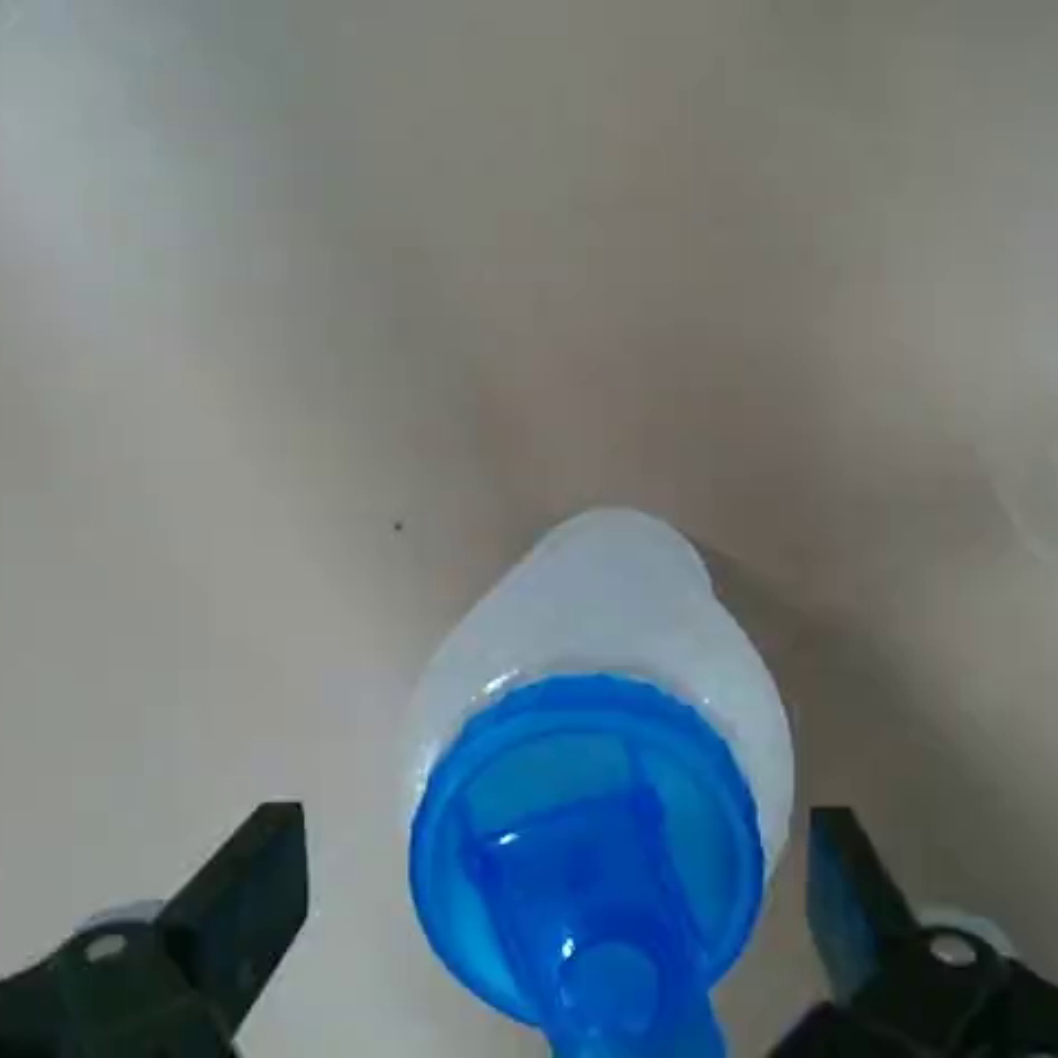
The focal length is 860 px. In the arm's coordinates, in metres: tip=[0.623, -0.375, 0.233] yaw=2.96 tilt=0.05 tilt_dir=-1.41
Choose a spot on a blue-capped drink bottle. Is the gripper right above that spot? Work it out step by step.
Blue-capped drink bottle: pixel (602, 664)
Spot straight below the gripper: (562, 818)
Gap right in the image ≈ 0.007 m
Gap up in the image ≈ 0.027 m
Image right, in the arm's axes = (cos(yaw), sin(yaw)) = (cos(2.96), sin(2.96)) = (-0.984, 0.181)
Image up, in the arm's axes = (-sin(yaw), cos(yaw)) = (-0.181, -0.984)
Move = gap right × image right + gap up × image up = 0.007 × (-0.984, 0.181) + 0.027 × (-0.181, -0.984) = (-0.012, -0.025) m
Target = tip + move = (0.623, -0.375) + (-0.012, -0.025) = (0.611, -0.400) m
Length of the move = √((-0.012)² + (-0.025)²) = 0.028 m
Lined up (within 0.02 m)? 0.028 ≥ 0.02, so no
